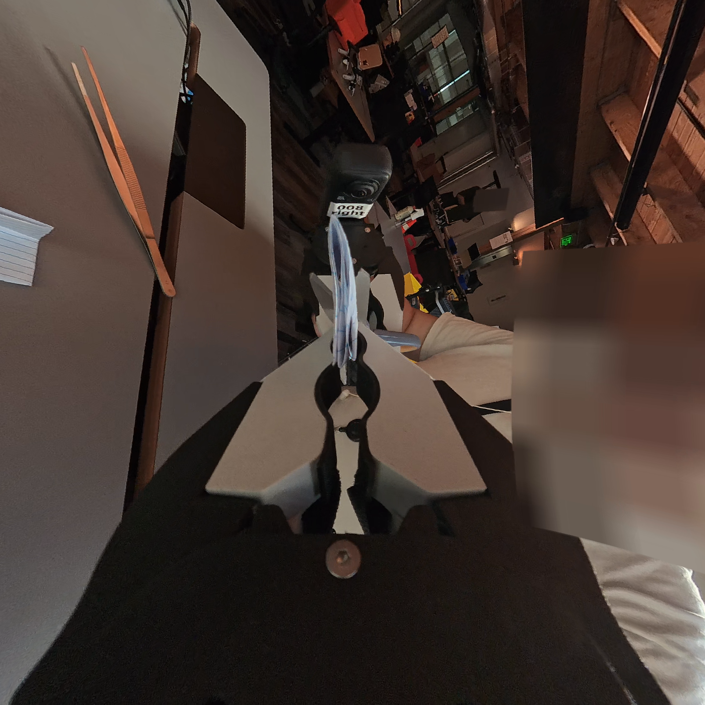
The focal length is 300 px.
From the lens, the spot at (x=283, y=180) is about 265.4 cm away.
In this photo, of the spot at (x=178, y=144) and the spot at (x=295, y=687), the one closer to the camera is the spot at (x=295, y=687).
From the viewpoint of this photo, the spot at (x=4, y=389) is 20.7 cm away.
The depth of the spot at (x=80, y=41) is 32.6 cm.
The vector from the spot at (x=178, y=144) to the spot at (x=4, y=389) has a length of 38.4 cm.
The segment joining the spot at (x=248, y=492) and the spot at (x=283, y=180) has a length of 308.7 cm.
